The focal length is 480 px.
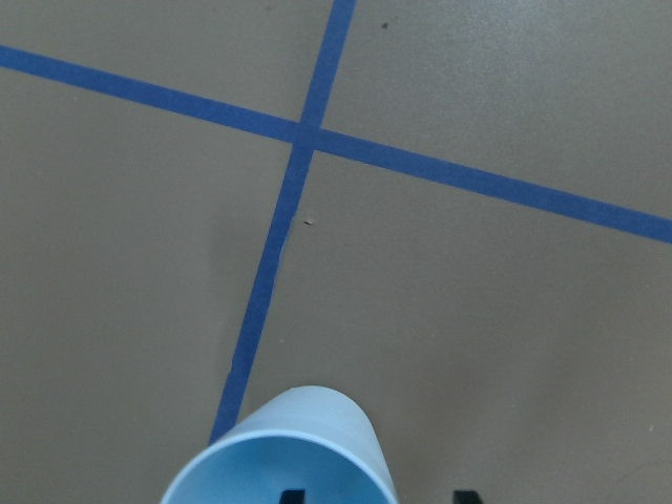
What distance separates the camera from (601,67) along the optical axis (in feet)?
0.690

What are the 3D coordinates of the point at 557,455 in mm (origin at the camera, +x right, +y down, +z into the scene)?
(98, 91, 214)

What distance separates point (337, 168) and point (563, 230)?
0.103m

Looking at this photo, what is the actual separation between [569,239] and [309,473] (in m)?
0.155

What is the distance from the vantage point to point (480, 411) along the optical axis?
8.53 inches

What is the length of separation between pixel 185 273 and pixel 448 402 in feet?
0.440

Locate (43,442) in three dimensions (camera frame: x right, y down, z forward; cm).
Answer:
(-14.1, 9.3, 23.3)

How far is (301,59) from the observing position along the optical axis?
0.220 metres

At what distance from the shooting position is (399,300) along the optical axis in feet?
0.717

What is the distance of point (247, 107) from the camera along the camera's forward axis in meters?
0.222

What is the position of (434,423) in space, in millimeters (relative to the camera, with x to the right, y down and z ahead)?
(44, 78, 218)

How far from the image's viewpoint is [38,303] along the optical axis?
0.232m

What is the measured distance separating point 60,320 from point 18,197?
62 mm

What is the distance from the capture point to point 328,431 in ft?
0.537

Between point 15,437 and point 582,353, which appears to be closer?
point 582,353

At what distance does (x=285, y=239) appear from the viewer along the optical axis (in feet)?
0.729

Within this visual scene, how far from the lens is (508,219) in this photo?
0.703 ft

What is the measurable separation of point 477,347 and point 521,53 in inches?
5.17

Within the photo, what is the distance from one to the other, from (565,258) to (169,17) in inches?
8.29
